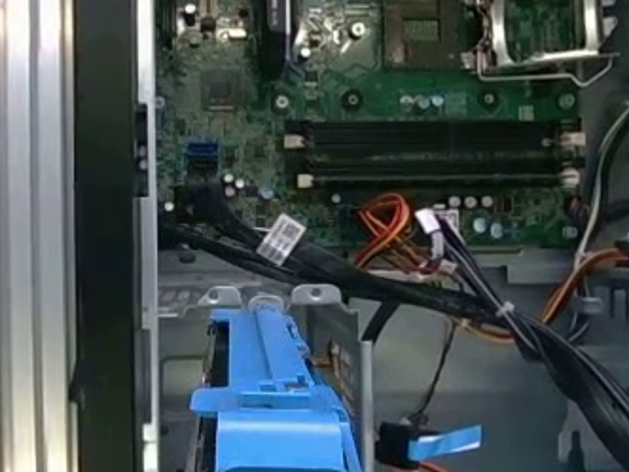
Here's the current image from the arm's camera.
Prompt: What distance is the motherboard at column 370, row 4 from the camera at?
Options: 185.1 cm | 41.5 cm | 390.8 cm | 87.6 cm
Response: 41.5 cm

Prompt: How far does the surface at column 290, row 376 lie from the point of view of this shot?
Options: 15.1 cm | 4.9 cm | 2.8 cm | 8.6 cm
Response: 15.1 cm

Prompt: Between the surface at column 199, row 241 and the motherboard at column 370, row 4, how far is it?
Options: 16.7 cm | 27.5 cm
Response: 16.7 cm

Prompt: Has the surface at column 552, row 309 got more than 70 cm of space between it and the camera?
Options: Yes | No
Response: No

